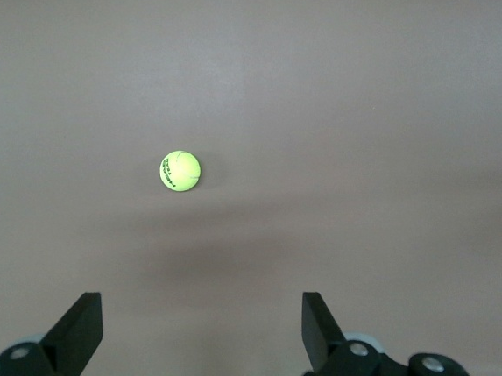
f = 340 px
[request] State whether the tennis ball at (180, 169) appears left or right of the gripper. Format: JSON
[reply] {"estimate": "left"}
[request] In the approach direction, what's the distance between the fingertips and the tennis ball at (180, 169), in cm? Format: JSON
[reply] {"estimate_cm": 37.9}
